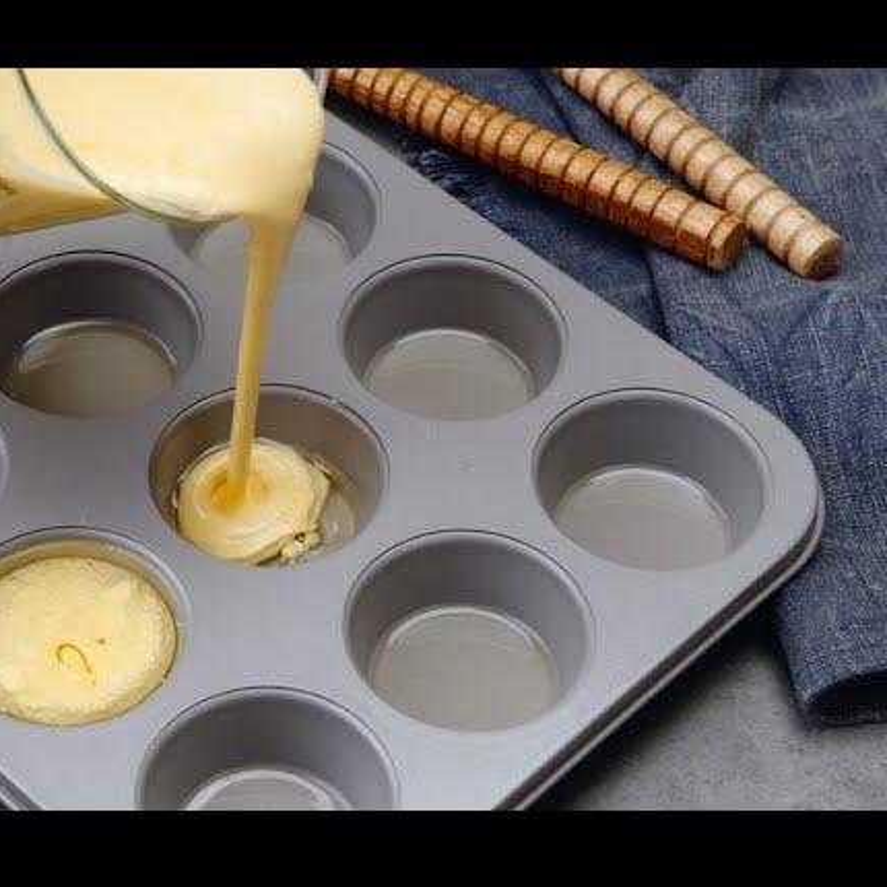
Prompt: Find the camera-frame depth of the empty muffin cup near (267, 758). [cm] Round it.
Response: 93 centimeters

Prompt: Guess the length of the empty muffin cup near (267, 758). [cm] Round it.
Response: 7 centimeters

